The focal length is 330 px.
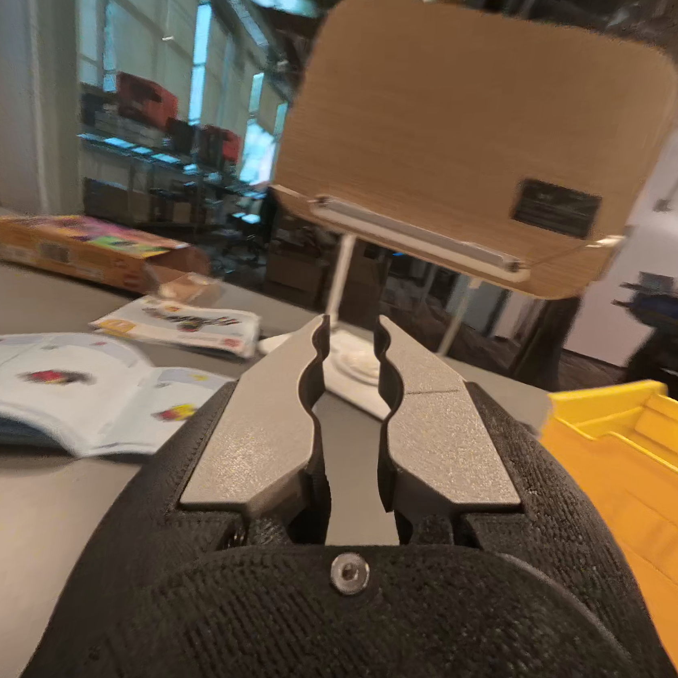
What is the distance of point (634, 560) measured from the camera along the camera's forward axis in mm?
159

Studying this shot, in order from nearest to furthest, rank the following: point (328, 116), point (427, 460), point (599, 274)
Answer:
point (427, 460), point (599, 274), point (328, 116)

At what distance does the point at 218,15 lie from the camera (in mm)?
4653

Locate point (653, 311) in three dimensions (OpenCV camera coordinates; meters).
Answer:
(1.801, -0.152, 1.777)

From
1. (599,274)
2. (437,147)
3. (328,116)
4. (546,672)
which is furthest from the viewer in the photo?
(328,116)

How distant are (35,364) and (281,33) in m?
6.067

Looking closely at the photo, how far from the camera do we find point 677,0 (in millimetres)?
2032

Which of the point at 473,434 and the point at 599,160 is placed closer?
the point at 473,434

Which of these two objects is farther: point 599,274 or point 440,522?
point 599,274

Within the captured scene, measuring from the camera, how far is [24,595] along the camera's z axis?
0.124m

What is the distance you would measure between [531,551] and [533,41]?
423mm

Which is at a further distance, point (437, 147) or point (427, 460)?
point (437, 147)

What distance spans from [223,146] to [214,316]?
5.200 meters

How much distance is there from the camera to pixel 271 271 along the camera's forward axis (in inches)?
112.85

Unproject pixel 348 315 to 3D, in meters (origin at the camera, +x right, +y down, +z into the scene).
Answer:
(0.094, -0.204, 2.859)

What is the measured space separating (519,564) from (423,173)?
0.338m

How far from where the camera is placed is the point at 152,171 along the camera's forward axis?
3840 millimetres

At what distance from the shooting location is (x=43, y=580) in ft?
0.425

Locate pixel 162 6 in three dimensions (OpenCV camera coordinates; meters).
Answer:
(-1.964, -3.726, 3.857)

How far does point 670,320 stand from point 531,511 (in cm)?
233.3

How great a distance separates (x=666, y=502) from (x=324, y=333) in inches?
7.19

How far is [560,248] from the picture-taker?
0.949 ft

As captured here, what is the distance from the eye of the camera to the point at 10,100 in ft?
8.260
